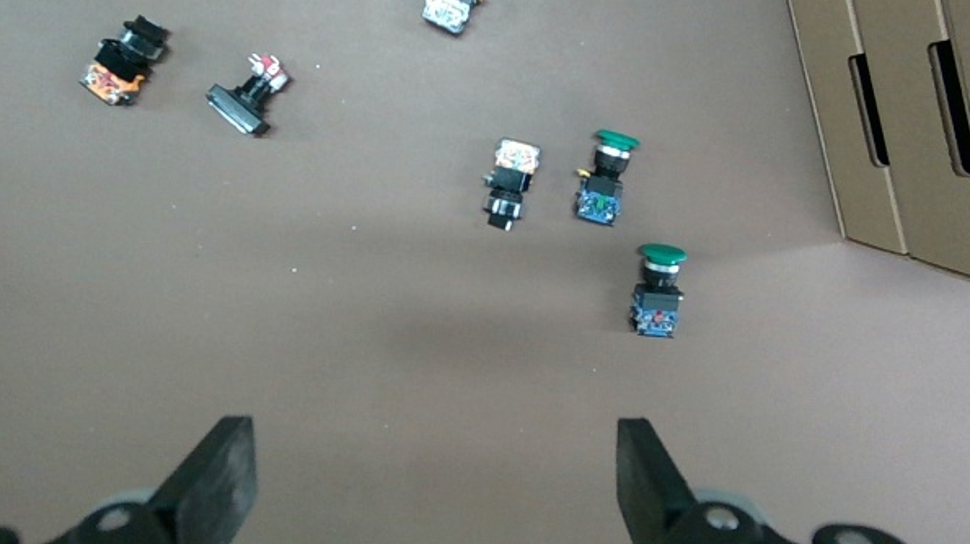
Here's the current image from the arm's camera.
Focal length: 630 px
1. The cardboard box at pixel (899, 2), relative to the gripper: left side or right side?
Right
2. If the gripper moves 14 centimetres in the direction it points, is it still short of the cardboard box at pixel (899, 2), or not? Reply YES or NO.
YES
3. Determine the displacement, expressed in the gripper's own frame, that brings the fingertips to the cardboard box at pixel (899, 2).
Right: 29.8 centimetres, then up: 16.1 centimetres, then forward: 26.9 centimetres
